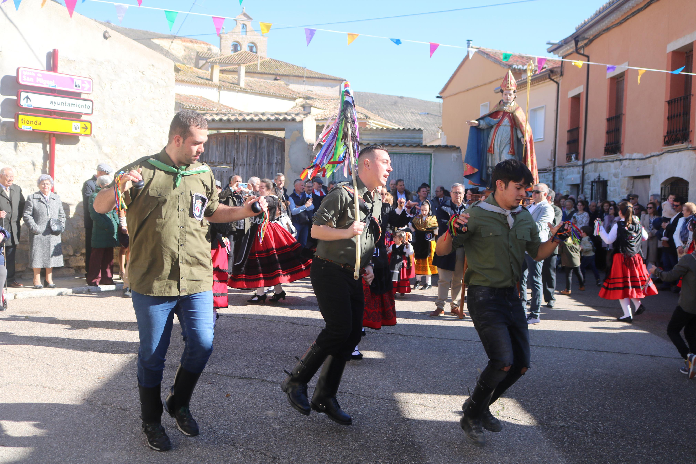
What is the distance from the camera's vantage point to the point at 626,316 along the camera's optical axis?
7.83 metres

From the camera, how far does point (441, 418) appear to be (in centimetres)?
391

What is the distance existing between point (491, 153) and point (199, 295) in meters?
5.24

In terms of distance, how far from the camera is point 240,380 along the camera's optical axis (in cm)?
458

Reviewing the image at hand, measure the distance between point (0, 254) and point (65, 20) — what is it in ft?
16.0

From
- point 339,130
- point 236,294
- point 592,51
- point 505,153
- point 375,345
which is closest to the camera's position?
point 339,130

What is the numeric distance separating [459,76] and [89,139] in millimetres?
22082

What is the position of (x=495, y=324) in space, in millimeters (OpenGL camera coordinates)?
(864, -543, -3400)

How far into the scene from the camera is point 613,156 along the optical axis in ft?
54.5

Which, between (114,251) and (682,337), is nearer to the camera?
(682,337)

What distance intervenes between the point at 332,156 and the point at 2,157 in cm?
739

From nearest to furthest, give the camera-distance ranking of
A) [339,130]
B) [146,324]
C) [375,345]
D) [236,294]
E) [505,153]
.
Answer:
[146,324] → [339,130] → [375,345] → [505,153] → [236,294]

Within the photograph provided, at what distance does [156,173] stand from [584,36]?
60.2 ft

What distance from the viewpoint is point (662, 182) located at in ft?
45.4

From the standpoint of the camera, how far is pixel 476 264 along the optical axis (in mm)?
3580

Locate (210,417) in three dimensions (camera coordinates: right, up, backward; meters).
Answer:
(-0.89, -1.21, -3.76)

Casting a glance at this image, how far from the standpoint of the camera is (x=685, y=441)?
362 cm

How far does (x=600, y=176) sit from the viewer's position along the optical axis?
1716 cm

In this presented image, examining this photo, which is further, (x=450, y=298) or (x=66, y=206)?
(x=66, y=206)

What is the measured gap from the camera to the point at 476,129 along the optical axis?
779 cm

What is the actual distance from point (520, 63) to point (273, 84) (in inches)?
675

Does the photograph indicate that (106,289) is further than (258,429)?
Yes

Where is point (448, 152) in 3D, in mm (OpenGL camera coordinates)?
(3410, 2671, -19578)
